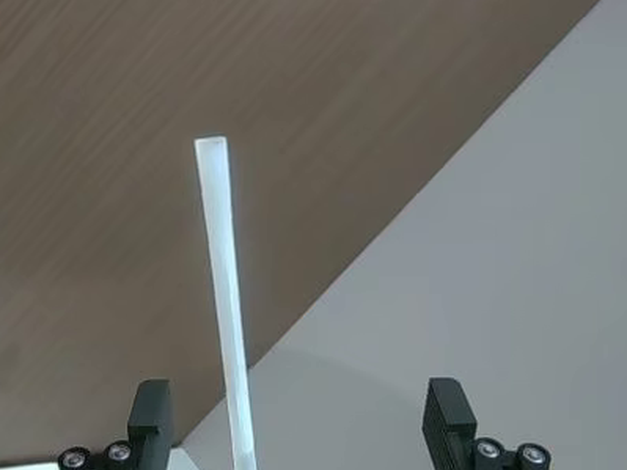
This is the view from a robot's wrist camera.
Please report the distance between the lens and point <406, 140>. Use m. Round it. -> Roughly 0.50 m.
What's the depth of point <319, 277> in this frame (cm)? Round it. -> Roughly 57 cm.
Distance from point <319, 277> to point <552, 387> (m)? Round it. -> Roughly 0.22 m.
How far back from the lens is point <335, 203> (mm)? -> Roughly 503 mm.
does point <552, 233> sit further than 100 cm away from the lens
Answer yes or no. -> No.
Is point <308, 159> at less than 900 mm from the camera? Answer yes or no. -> Yes.
